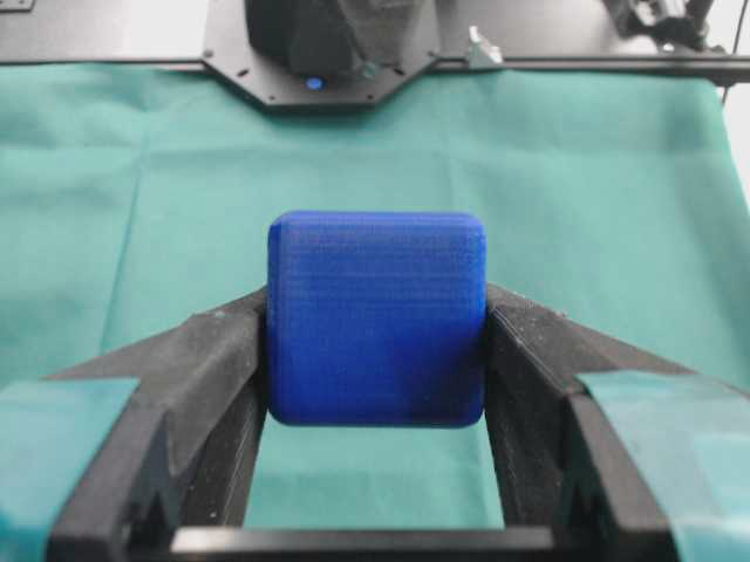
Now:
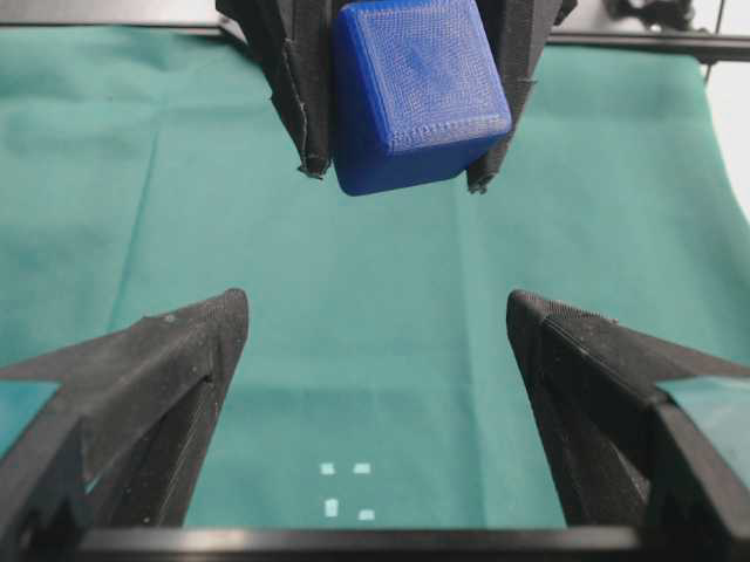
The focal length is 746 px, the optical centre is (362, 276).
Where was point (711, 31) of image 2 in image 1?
[729, 49]
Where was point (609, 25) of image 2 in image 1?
[619, 46]
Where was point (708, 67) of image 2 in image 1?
[725, 90]
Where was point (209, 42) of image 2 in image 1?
[191, 78]
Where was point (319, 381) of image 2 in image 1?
[313, 463]
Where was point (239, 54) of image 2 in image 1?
[224, 90]
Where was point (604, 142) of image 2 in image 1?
[615, 179]
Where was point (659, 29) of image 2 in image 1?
[672, 49]
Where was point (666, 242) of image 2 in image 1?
[685, 293]
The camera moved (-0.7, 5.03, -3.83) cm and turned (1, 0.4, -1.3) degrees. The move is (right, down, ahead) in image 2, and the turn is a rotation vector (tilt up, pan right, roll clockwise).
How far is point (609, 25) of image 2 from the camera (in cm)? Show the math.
In image 1: (619, 46)
Lens distortion: small
With the camera's turn undone = (619, 46) rotated by (-1, -0.4, 1.3) degrees = (617, 66)
Disparity in y = 66 - 25 = 41 px
Pixels from centre = 66 - 276 = -210 px
Depth = (focal length * move down - pixels from centre * move ahead) / disparity = (746 * 5.03 - (-210) * (-3.83)) / 41 = (3752.38 - 804.3) / 41 = 2948.08 / 41 = 71.9 cm
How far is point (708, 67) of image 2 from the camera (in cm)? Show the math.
In image 1: (725, 90)
Lens distortion: small
With the camera's turn undone = (725, 90) rotated by (-1, -0.4, 1.3) degrees = (721, 113)
Disparity in y = 113 - 67 = 46 px
Pixels from centre = 113 - 276 = -163 px
Depth = (focal length * move down - pixels from centre * move ahead) / disparity = (746 * 5.03 - (-163) * (-3.83)) / 46 = (3752.38 - 624.29) / 46 = 3128.09 / 46 = 68.0 cm
